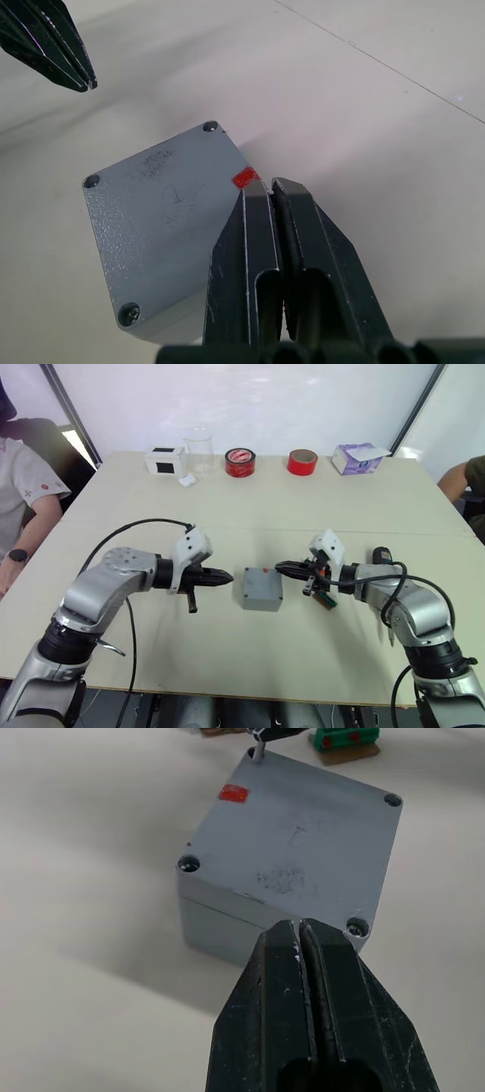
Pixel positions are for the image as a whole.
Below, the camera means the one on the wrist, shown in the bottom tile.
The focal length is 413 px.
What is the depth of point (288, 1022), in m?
0.062
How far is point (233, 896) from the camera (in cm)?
15.0
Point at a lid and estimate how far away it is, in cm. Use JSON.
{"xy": [290, 844], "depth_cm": 16.2}
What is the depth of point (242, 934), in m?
0.168
